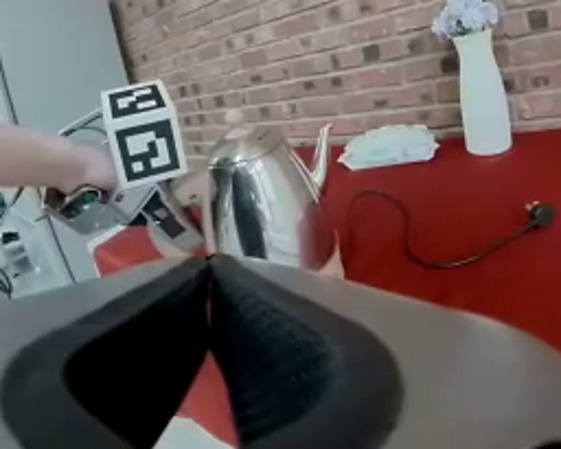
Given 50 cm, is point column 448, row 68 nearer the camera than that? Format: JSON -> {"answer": false}
